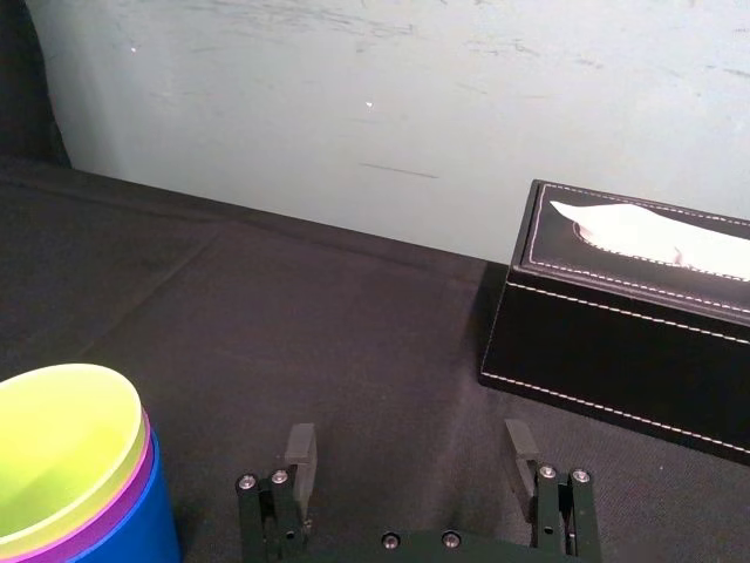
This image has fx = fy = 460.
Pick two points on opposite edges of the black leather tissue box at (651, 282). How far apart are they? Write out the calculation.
Actual span ≈ 14.2 cm
Edges: (613, 422), (673, 206)
Span in the image = √((673 - 613)² + (422 - 206)²) = 224 px
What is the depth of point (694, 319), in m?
0.228
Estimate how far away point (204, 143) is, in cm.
78.1
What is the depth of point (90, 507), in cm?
13.3
